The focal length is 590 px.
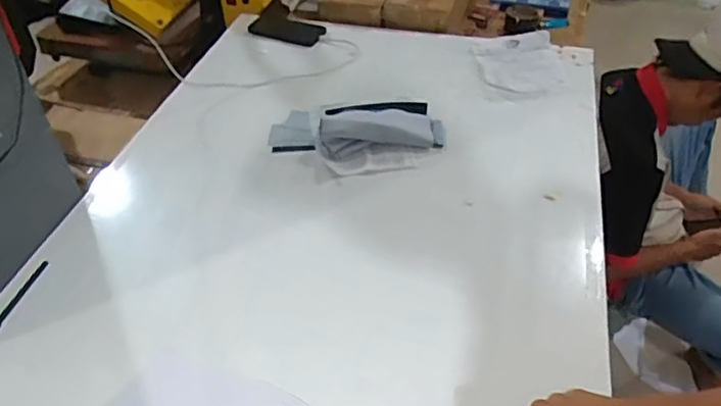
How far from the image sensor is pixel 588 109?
108.1 cm

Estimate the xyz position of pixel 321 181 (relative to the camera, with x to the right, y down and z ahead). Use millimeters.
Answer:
(-62, -35, 929)

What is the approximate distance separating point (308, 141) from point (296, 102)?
13.2 cm

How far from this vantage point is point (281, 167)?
0.948 metres

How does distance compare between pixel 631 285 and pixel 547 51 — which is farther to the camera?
pixel 631 285

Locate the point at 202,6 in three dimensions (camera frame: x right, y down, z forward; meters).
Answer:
(-0.389, -0.485, 1.445)

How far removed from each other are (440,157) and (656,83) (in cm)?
61.5

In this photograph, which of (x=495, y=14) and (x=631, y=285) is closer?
(x=631, y=285)

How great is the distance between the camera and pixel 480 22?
1.484 m

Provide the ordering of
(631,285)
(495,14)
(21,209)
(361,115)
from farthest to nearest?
(495,14)
(631,285)
(361,115)
(21,209)

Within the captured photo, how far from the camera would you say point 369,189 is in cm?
93.1

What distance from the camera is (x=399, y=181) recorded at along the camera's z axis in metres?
0.948

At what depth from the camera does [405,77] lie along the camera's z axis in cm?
114.3

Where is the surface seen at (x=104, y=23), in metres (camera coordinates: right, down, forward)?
(-0.648, -0.454, 1.482)

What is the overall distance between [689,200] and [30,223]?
1.450 m

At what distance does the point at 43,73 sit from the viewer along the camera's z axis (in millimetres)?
1510

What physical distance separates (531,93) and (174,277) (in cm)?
71.5

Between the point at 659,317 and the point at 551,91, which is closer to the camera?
the point at 551,91

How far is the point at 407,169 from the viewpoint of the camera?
968mm

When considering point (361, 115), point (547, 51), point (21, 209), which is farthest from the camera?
point (547, 51)

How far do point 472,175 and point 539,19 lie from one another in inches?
29.32

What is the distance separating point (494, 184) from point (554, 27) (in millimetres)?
773

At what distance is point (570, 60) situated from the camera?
1.183 m
